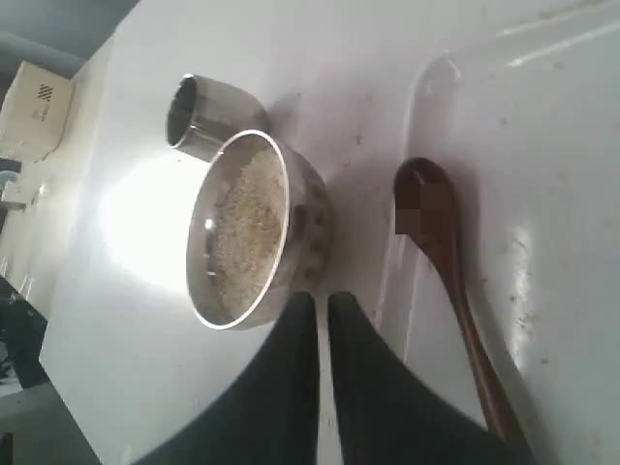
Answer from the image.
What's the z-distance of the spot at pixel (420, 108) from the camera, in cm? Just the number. 29.7
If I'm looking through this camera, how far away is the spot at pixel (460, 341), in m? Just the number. 0.242
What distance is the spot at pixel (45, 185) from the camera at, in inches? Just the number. 58.2
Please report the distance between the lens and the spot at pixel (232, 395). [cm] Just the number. 7.8
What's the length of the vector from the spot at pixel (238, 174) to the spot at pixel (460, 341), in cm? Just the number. 21.1
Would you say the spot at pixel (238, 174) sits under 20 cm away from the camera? No
